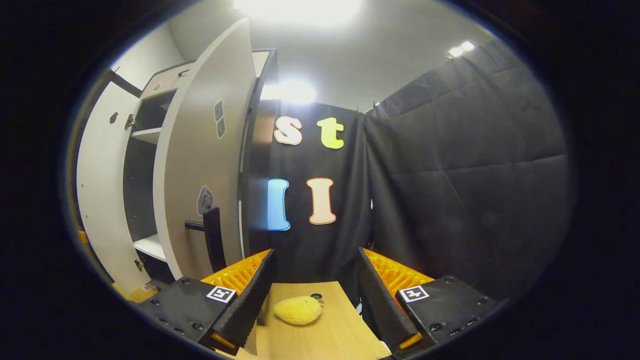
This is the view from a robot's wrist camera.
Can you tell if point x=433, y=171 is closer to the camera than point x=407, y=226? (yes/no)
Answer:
Yes
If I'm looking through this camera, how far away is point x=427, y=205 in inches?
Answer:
20.6 in
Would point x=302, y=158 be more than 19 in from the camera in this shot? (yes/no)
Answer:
Yes
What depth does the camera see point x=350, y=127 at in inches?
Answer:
42.0 in
